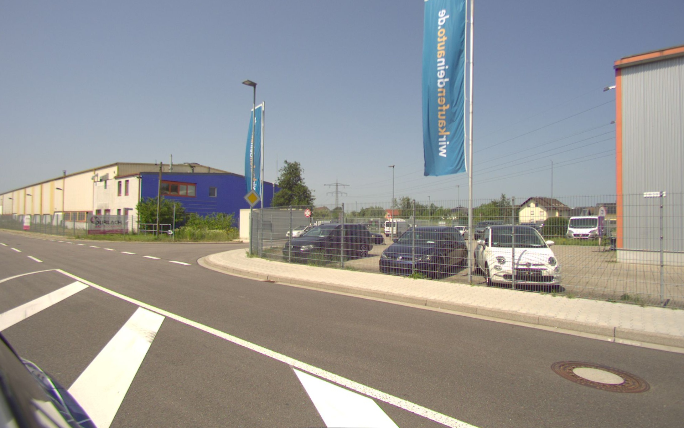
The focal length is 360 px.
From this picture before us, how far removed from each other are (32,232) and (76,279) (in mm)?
46585

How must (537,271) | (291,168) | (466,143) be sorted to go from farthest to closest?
(291,168) > (466,143) > (537,271)

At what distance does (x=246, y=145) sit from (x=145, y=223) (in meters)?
22.0

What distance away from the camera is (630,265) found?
12463mm

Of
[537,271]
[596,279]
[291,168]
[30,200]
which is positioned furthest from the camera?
[30,200]

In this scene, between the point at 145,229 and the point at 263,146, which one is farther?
the point at 145,229

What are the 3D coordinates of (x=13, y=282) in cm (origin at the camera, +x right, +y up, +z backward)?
(-796, -166, -875)

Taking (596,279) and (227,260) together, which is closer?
(596,279)

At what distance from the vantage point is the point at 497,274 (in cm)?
849

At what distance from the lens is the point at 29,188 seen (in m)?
74.2

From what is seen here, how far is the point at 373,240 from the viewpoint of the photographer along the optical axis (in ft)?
34.1

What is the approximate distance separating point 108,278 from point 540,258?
36.3 feet

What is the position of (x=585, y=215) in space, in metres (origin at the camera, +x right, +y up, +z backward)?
(19.17, -0.23, -27.39)

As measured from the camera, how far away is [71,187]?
54.7m

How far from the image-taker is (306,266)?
1186cm

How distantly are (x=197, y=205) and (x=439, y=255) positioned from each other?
125 feet

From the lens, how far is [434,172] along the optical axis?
9.64m

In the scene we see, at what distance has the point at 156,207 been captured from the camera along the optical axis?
3693 centimetres

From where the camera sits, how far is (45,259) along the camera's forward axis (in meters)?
14.8

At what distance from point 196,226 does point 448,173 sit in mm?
33573

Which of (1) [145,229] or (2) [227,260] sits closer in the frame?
(2) [227,260]

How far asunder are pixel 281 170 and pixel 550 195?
42712mm

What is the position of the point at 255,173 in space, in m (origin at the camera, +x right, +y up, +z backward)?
(-4.37, 2.03, -19.12)
